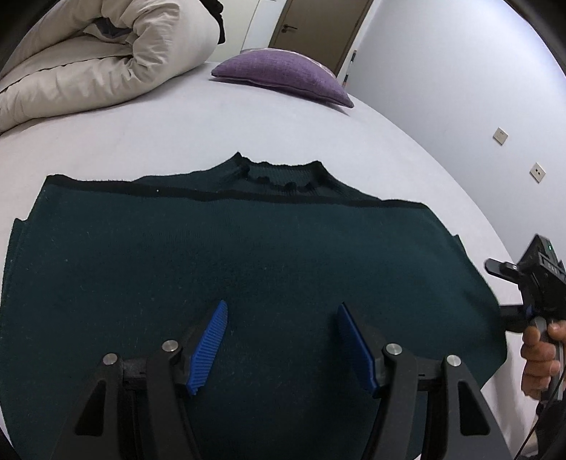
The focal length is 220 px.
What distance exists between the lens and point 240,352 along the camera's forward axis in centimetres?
10.0

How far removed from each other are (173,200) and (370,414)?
0.193 metres

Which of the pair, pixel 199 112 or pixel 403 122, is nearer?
pixel 199 112

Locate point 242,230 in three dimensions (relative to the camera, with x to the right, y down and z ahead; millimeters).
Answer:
(-26, 0, 146)

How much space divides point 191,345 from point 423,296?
16.9cm

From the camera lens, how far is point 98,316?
83mm

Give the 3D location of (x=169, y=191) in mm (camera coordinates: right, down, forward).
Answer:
(-86, -31, 151)

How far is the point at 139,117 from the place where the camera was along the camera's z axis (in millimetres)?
246

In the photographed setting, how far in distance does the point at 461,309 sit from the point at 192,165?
29.7cm

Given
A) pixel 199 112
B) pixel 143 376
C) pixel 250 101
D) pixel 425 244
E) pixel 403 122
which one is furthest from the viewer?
pixel 403 122

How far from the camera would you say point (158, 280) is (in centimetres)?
10.8

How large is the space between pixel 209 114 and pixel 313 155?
172 millimetres

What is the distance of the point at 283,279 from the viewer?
5.12 inches

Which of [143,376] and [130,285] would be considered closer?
[143,376]

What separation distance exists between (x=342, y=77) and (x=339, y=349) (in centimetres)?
285.5

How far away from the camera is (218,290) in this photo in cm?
11.6

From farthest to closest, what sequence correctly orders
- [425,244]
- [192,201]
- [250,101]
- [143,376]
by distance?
[250,101]
[425,244]
[192,201]
[143,376]

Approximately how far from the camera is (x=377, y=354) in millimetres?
70

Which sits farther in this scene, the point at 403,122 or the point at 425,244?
the point at 403,122

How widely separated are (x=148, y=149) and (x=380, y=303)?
0.264 metres

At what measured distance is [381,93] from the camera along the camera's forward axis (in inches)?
63.96

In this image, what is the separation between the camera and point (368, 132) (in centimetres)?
47.3

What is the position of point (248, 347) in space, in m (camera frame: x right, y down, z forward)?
(-0.018, 0.061, 0.103)
